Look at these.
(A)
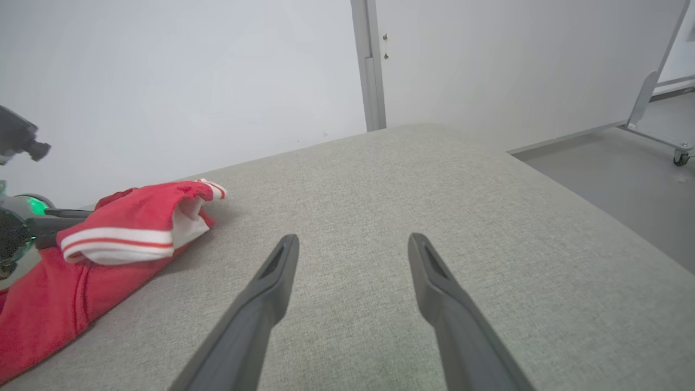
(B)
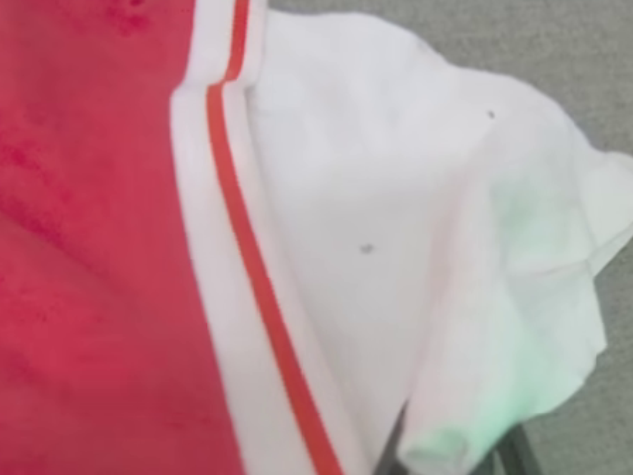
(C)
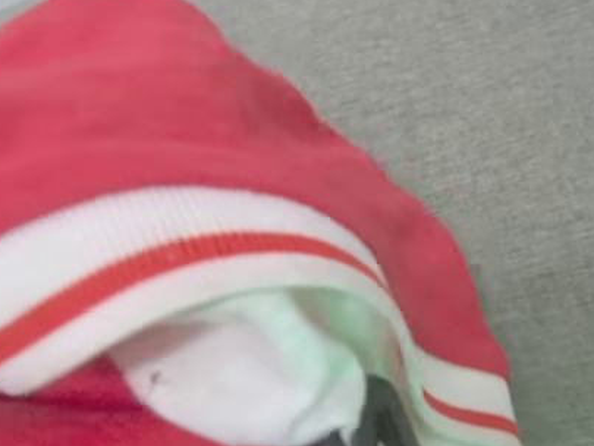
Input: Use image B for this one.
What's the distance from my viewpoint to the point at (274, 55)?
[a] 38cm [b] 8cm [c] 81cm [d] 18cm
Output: [d] 18cm
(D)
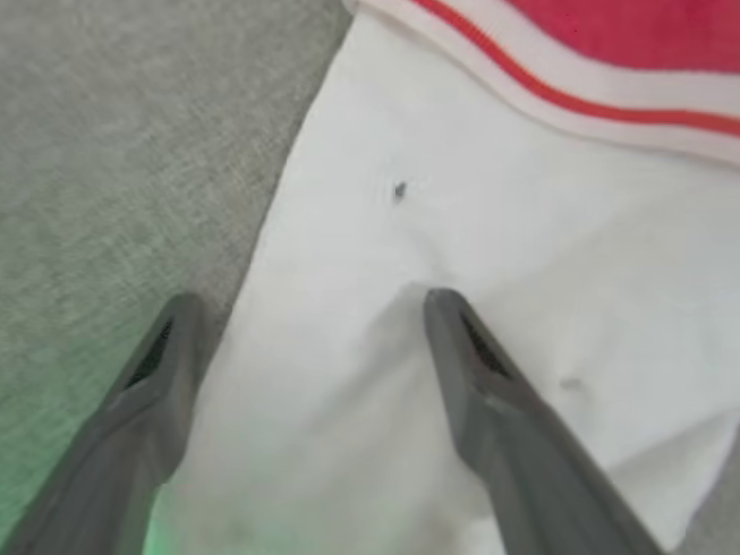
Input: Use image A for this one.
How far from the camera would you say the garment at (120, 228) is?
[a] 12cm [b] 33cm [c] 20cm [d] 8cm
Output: [c] 20cm
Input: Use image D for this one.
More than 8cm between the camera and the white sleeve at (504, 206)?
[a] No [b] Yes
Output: [b] Yes
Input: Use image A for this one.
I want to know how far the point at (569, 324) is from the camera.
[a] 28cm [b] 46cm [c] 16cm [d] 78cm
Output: [c] 16cm
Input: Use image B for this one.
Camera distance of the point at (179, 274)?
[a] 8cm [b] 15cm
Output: [b] 15cm
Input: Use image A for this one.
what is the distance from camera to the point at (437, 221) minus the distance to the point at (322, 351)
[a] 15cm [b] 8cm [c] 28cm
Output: [b] 8cm
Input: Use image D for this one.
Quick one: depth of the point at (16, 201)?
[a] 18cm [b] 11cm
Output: [b] 11cm
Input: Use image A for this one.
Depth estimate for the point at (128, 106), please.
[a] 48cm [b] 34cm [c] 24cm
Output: [a] 48cm
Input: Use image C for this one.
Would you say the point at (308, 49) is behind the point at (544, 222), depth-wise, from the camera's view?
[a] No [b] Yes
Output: [b] Yes
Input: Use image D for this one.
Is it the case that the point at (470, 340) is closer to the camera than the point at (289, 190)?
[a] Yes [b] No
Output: [a] Yes
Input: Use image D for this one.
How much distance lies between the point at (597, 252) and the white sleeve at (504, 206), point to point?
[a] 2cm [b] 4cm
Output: [a] 2cm
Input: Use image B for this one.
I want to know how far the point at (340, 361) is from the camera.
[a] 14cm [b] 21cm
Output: [a] 14cm
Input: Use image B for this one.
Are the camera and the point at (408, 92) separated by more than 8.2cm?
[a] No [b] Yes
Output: [b] Yes
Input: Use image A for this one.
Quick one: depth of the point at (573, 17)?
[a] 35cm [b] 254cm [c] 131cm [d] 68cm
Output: [d] 68cm
